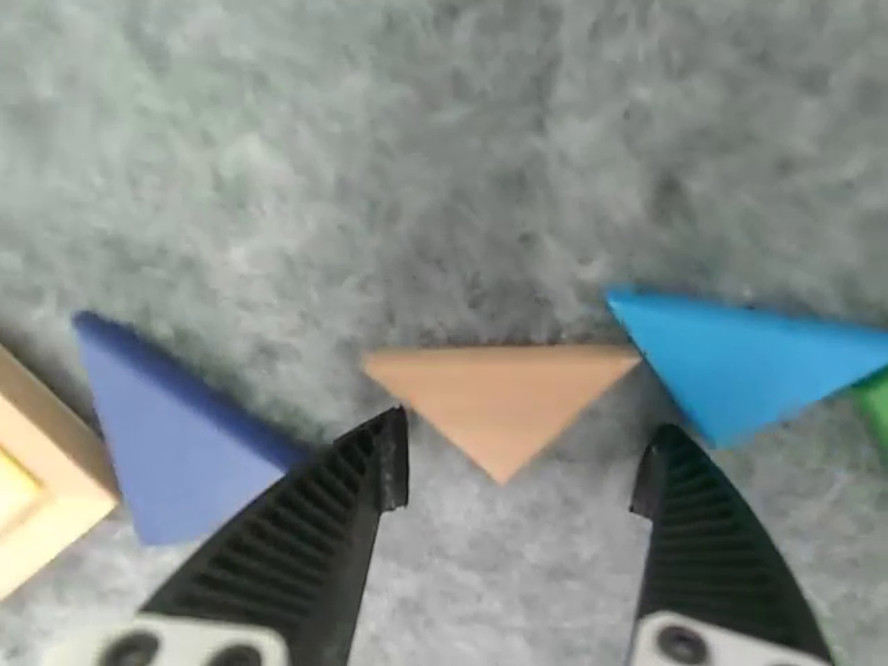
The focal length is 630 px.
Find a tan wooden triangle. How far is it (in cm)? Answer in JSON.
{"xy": [500, 396], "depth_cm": 11.0}
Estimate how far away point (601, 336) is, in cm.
11.4
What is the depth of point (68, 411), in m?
0.13
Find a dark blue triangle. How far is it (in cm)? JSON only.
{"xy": [174, 437], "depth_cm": 12.3}
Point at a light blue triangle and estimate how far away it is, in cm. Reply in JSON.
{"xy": [736, 361], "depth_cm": 10.4}
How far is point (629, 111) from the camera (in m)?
0.10
